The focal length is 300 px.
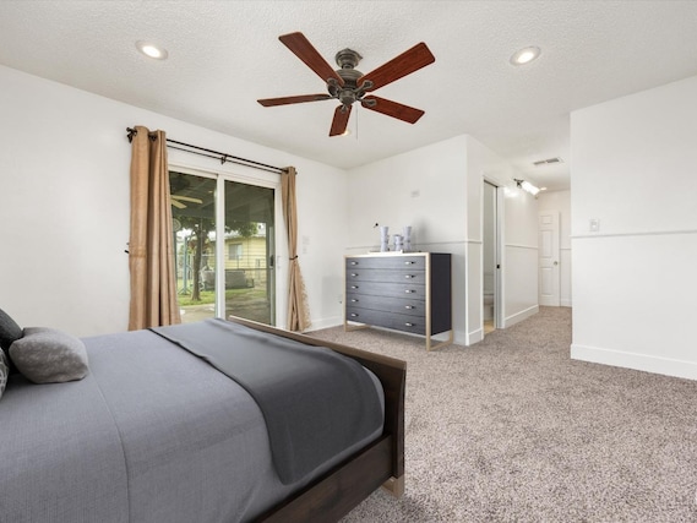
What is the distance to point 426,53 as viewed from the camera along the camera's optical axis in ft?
5.36

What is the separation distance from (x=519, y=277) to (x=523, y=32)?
13.0ft

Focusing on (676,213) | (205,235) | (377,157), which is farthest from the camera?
(377,157)

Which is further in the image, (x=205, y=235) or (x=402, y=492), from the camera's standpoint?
(x=205, y=235)

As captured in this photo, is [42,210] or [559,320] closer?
[42,210]

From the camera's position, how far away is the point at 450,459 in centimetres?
155

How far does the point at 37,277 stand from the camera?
2.54 meters

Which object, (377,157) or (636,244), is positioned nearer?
(636,244)

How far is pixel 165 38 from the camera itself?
2.09 meters

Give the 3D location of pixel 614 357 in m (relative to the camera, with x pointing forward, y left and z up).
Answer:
(2.84, -2.53, -0.91)

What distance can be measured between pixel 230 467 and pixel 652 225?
12.0 feet

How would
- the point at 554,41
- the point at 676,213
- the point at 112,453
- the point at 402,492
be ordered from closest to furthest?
the point at 112,453 < the point at 402,492 < the point at 554,41 < the point at 676,213

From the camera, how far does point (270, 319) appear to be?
4250 mm

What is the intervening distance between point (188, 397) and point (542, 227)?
745cm

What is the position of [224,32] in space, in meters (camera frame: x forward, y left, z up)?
(2.04, 0.83, 1.54)

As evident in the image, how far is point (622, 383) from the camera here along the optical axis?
7.90 feet

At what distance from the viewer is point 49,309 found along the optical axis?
2596mm

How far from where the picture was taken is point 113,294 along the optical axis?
114 inches

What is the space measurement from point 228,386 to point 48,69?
3.15 meters

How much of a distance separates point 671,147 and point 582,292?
4.72ft

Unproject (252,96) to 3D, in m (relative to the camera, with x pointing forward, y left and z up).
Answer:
(2.81, 0.88, 1.53)

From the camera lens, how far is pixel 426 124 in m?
3.37

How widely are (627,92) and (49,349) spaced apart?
4418 mm
